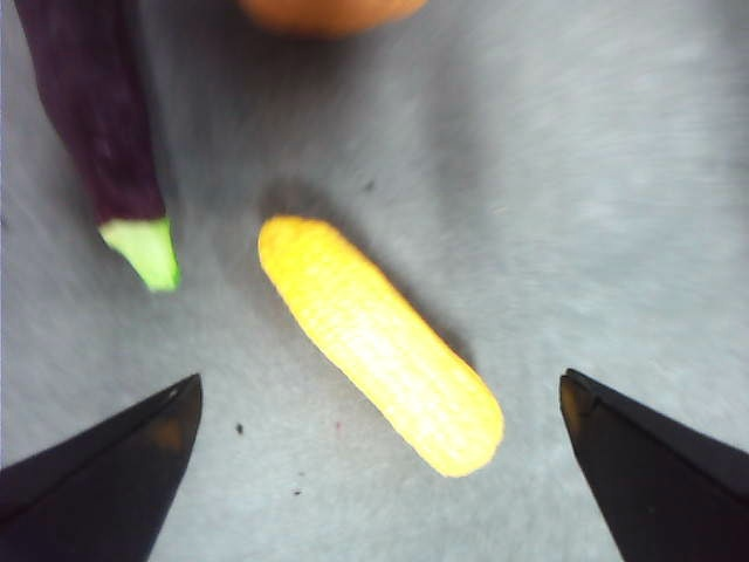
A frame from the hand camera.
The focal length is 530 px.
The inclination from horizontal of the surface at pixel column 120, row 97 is 9 degrees.
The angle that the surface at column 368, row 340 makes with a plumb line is 81 degrees.
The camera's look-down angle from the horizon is 76 degrees.
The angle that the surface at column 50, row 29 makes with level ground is 13 degrees.
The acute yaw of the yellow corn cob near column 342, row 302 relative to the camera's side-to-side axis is 46 degrees.
